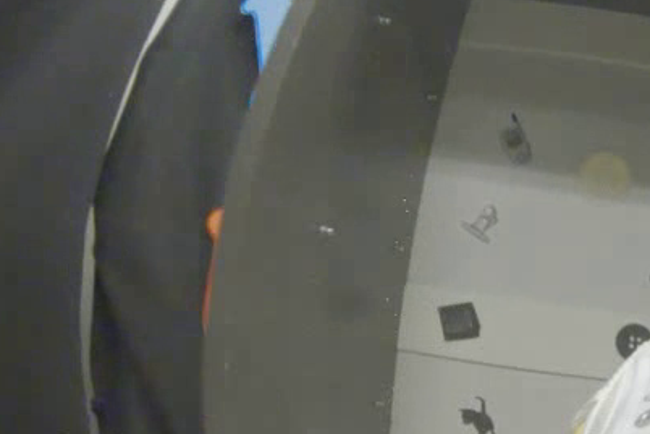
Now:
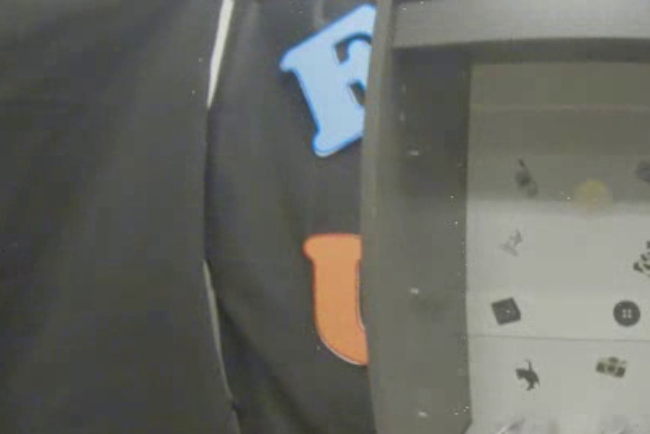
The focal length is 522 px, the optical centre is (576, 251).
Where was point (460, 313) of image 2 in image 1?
[391, 314]
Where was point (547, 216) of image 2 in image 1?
[539, 189]
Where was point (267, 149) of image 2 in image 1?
[196, 96]
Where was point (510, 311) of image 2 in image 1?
[465, 323]
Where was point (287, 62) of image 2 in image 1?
[248, 5]
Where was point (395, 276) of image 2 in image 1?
[300, 190]
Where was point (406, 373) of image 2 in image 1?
[283, 377]
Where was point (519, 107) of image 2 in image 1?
[526, 47]
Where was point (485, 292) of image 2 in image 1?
[433, 289]
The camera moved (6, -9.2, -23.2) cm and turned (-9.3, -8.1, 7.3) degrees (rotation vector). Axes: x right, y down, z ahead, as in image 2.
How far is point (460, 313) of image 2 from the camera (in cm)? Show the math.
Match in image 1: (391, 314)
Lens distortion: too large to triangulate
Depth: about 69.6 cm
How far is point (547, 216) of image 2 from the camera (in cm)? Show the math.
Match in image 1: (539, 189)
Lens distortion: too large to triangulate
Depth: about 71.4 cm
